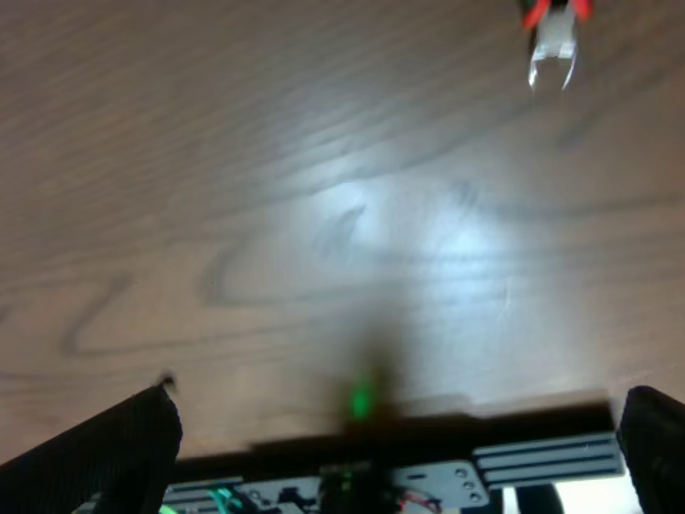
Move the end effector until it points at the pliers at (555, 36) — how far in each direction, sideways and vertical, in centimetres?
Right by 6.2 centimeters, then up by 7.4 centimeters.

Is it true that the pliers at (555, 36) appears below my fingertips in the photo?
No.

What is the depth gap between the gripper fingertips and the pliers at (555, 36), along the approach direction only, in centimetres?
12.8 centimeters.

